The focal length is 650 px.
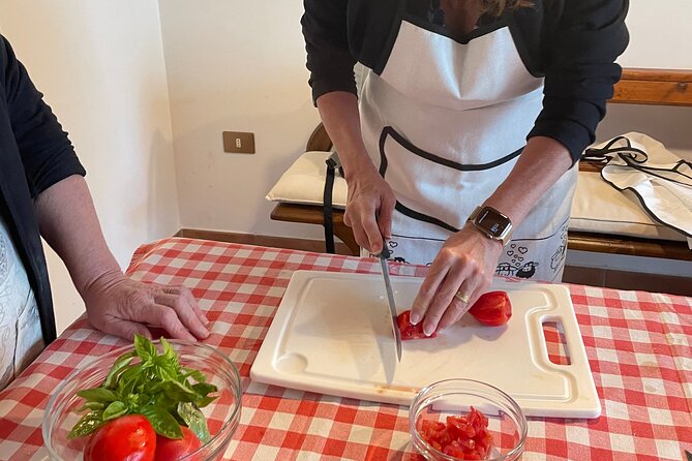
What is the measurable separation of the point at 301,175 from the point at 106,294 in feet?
4.18

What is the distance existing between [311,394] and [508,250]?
0.57 m

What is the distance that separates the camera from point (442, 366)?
809mm

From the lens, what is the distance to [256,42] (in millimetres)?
2330

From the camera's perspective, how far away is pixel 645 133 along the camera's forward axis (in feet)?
7.23

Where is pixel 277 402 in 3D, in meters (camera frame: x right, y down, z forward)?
(-0.08, 0.20, 0.77)

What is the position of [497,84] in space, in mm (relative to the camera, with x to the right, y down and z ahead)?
(243, -235, 1046)

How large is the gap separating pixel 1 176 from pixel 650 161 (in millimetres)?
1823

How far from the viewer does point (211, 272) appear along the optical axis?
1.05 metres

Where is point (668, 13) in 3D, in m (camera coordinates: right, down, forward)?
(1.01, -0.68, 2.04)

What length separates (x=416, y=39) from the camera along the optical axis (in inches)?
40.9

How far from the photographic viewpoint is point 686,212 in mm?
1787

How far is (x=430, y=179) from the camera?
3.86 ft

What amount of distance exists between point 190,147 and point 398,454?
2039mm

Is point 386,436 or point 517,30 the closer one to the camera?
point 386,436

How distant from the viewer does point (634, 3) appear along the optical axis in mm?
2039

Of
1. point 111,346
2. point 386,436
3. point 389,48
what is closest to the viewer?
point 386,436

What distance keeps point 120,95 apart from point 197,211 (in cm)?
64

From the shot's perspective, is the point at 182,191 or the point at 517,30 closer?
the point at 517,30

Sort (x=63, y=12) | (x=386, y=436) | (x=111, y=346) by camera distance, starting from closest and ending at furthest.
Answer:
(x=386, y=436) < (x=111, y=346) < (x=63, y=12)

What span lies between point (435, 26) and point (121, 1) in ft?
4.78

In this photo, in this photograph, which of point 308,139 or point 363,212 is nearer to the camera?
point 363,212

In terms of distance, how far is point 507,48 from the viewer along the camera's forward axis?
1007 millimetres
